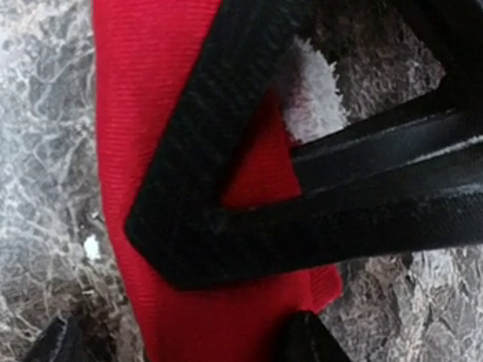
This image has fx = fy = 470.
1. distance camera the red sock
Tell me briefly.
Approximately 0.078 m.
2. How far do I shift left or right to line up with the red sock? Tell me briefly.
That's 0.006 m to the right.
